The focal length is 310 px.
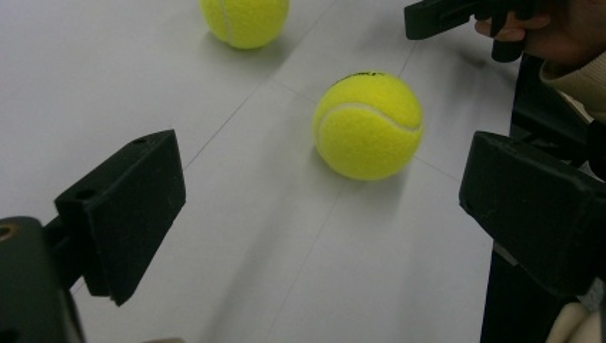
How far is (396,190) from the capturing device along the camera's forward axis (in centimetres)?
21.6

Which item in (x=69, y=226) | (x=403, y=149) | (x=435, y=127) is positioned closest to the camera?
(x=69, y=226)

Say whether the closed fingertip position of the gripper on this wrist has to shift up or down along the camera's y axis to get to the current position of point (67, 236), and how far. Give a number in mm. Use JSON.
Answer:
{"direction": "down", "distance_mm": 17}

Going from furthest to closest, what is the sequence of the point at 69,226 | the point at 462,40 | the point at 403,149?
the point at 462,40, the point at 403,149, the point at 69,226

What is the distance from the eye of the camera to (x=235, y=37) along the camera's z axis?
0.228m

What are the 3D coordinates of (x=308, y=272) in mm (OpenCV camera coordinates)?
(3, 57, 176)

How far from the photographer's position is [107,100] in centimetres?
20.5

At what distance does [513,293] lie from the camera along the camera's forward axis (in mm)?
306

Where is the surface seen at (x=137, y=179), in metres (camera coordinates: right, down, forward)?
(-0.038, 0.002, 0.071)

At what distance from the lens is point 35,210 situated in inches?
6.39

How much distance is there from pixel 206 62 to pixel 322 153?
12.4 cm

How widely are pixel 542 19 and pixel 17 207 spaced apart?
1.223ft

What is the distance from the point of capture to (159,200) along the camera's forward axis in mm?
79

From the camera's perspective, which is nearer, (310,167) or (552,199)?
(552,199)

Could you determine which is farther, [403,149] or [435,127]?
[435,127]

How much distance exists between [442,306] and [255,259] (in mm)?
113

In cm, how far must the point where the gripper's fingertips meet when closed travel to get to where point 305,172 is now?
10.2

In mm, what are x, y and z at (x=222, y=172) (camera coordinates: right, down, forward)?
(-51, 0, 196)

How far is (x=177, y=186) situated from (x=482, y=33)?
278 mm

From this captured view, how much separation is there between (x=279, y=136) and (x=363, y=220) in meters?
0.082

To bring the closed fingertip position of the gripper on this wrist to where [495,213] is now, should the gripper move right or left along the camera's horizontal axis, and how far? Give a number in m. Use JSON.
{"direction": "right", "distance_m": 0.047}

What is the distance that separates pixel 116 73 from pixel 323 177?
163 mm

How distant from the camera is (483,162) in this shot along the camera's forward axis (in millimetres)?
85

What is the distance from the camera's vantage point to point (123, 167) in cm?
7.0

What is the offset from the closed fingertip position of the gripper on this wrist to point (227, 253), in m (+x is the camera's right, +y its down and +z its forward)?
(-0.046, 0.050, 0.065)

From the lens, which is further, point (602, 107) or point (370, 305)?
point (602, 107)

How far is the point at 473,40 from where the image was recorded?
1.100 feet
